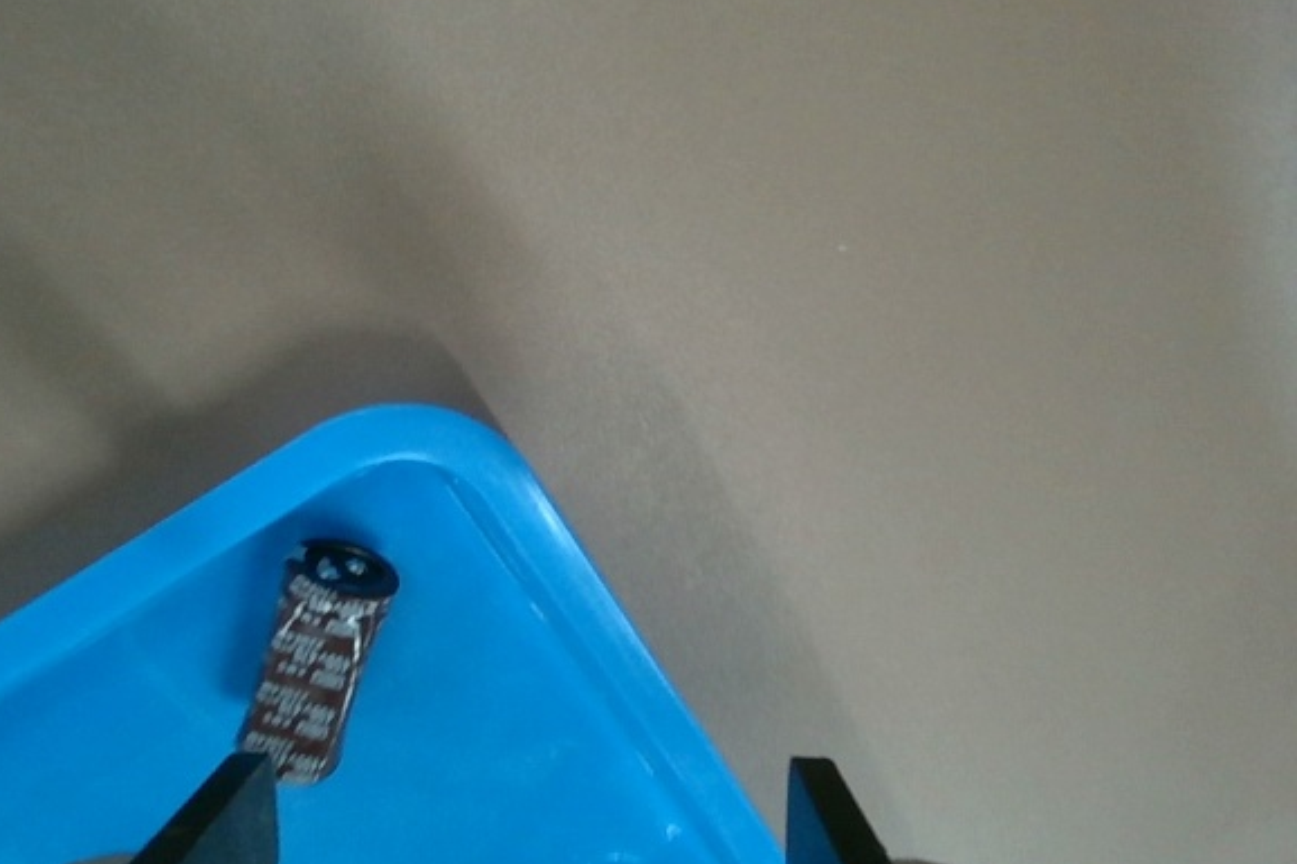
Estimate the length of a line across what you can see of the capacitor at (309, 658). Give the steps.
Real size ≈ 2.4 cm
Endpoints: (271, 645), (360, 676)
Size in the image = √((360 - 271)² + (676 - 645)²) = 94 px
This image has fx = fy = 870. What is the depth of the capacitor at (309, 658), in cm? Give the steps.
Depth = focal length × real size / size in the image = 870 × 2.4 / 94 = 22.2 cm
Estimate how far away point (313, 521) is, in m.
0.236
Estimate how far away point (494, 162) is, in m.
0.212
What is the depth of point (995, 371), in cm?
26.4
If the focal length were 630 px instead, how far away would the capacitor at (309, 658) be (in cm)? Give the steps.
Depth = focal length × real size / size in the image = 630 × 2.4 / 94 = 16.1 cm
